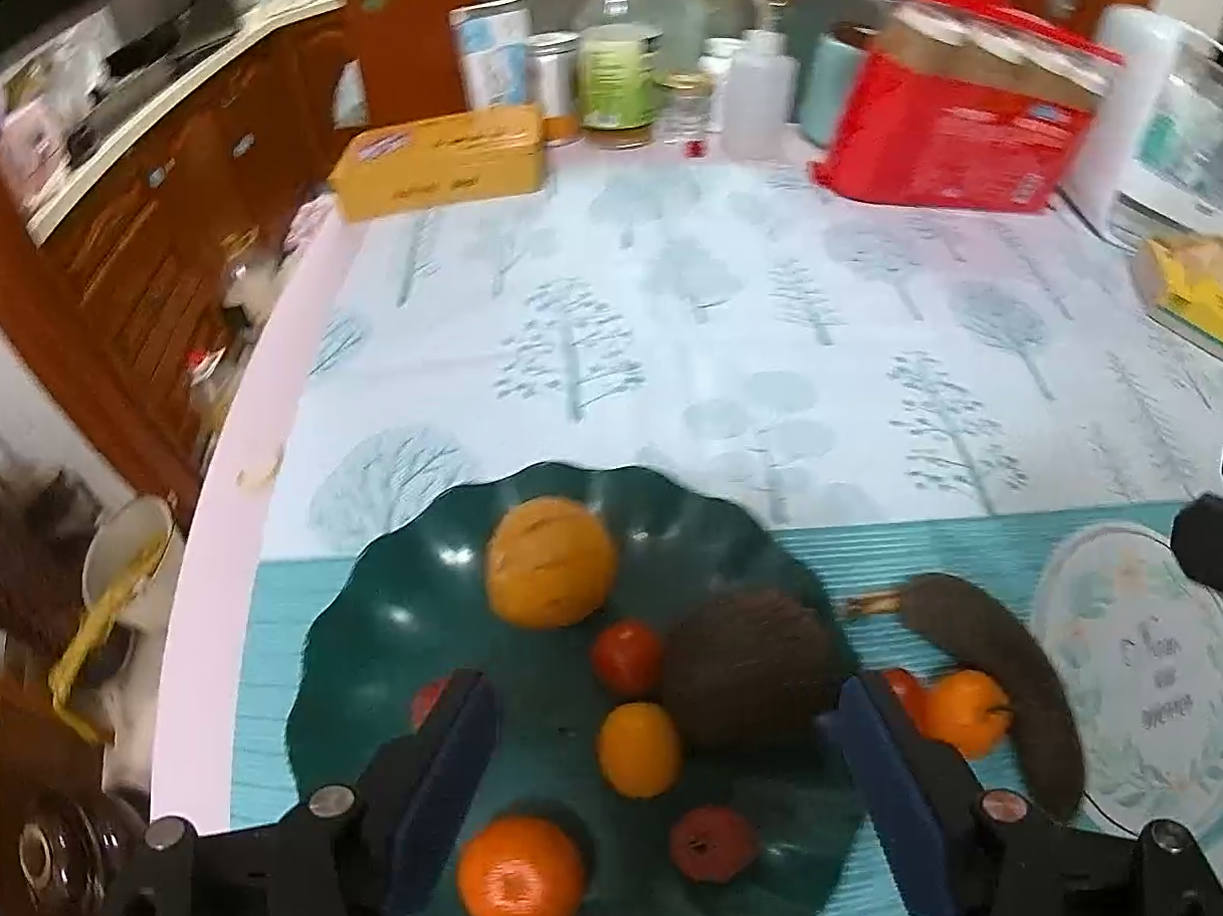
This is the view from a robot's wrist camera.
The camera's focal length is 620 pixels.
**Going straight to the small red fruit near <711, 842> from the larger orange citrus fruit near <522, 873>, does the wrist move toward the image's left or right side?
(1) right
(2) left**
(1) right

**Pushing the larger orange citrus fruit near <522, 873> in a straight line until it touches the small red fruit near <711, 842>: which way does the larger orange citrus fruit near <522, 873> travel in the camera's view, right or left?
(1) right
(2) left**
(1) right

